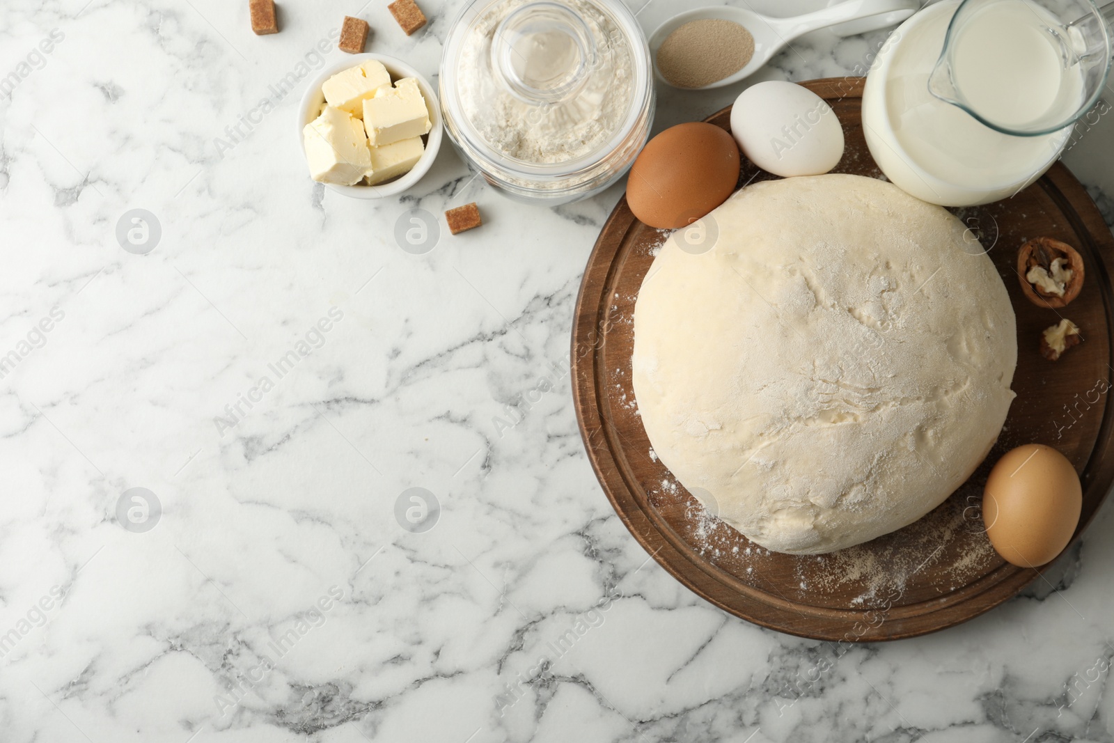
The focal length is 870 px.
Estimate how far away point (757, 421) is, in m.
0.376
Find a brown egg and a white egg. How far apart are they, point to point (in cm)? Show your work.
Brown egg: at (1032, 505), depth ≈ 39.4 cm
White egg: at (787, 129), depth ≈ 40.3 cm
Gap in the image plane ≈ 20.4 cm
Depth gap = 40.3 − 39.4 = 0.9 cm
Straight-line distance = √(gap in the image plane² + depth gap²) = √(20.4² + 0.9²) = 20.4 cm
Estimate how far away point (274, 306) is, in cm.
47.4
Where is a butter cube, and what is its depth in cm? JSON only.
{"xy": [337, 147], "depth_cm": 42.4}
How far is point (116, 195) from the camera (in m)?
0.479
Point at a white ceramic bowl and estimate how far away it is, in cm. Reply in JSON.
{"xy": [395, 72], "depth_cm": 45.2}
